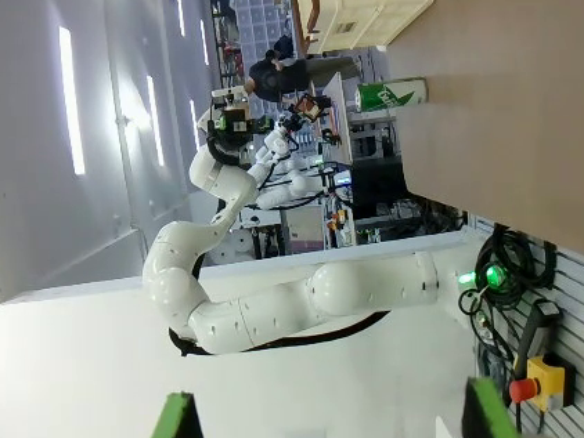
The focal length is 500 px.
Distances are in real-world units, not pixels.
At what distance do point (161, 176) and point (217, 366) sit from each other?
4059mm

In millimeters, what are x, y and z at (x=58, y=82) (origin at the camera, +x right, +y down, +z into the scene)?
(-1702, -1015, 3293)

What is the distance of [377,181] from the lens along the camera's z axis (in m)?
4.115

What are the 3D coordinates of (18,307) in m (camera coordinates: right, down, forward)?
(-1.340, 0.425, 2.167)

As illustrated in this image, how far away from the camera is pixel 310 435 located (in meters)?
2.198

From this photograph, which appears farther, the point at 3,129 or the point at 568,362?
the point at 3,129

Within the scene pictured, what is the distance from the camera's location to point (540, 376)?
716mm

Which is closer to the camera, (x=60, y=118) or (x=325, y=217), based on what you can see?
(x=60, y=118)

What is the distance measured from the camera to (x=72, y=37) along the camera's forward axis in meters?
3.563

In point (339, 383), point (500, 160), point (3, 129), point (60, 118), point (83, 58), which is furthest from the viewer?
point (83, 58)

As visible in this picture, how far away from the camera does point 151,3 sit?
226.66 inches

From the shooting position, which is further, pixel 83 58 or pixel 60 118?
pixel 83 58

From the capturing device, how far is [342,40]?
1.057m

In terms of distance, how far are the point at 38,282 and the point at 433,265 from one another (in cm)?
257.6

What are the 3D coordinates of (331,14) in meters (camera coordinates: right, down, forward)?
(0.067, -0.349, 0.799)

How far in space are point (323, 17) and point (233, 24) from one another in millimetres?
8070

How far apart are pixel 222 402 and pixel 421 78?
1.766m

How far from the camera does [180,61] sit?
687.0cm

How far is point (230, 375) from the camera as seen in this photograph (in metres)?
2.149

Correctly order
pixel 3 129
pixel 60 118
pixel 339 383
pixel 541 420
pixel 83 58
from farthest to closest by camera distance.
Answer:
1. pixel 83 58
2. pixel 60 118
3. pixel 3 129
4. pixel 339 383
5. pixel 541 420

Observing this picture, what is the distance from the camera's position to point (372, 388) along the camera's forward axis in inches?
84.86

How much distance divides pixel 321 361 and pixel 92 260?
7.588ft

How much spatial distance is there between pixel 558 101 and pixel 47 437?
2.705 m
